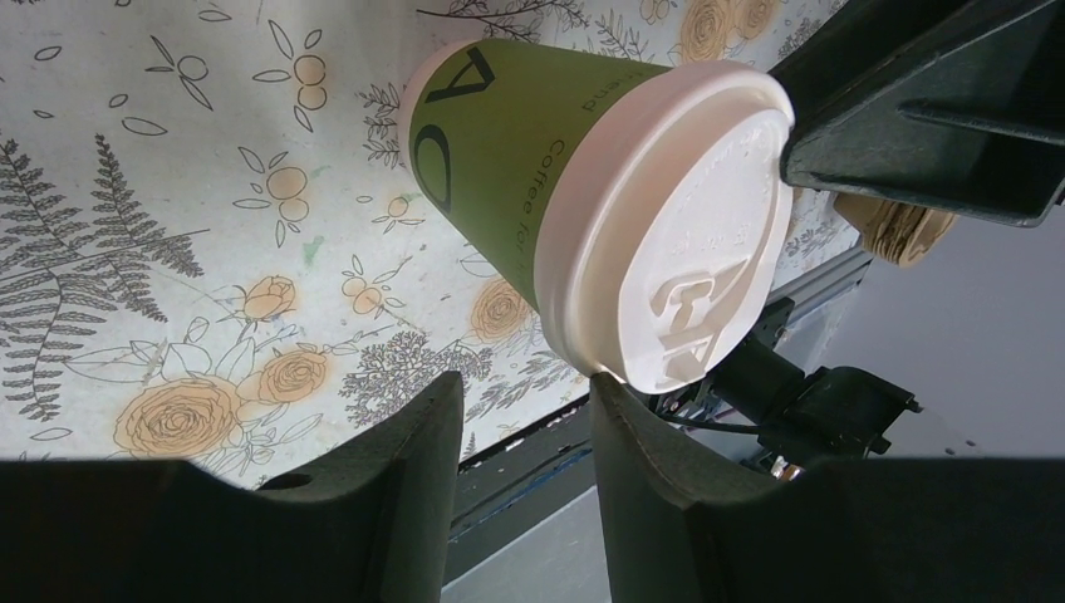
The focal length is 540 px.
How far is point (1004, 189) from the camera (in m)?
0.157
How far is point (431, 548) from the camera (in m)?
0.099
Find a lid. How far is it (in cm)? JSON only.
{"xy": [656, 300], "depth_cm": 12.9}
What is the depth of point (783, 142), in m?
0.139
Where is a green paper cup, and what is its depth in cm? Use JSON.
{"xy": [593, 160], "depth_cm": 11.7}
